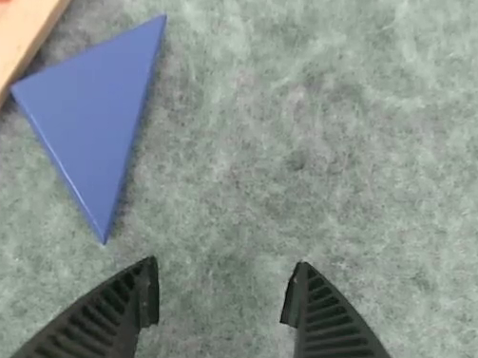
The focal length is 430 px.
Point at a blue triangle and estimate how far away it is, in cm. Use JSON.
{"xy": [83, 104], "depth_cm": 11.4}
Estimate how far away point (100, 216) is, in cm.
11.6
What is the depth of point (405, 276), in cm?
14.9
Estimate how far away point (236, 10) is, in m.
0.134
